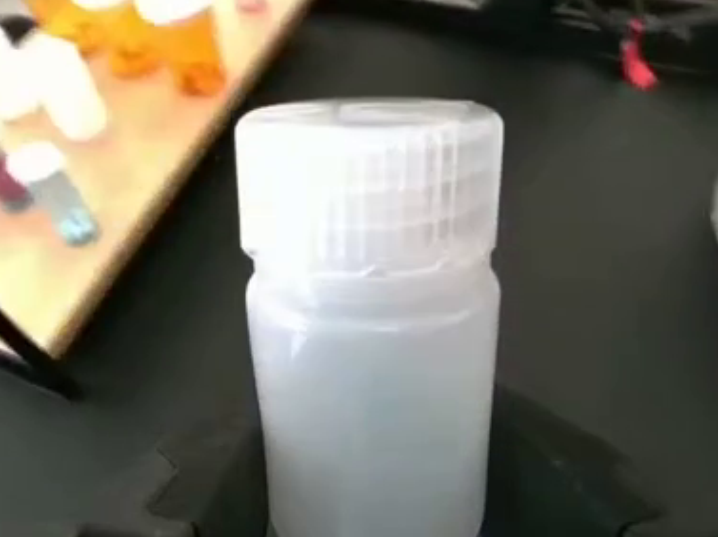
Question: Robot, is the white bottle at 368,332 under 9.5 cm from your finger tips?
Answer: Yes.

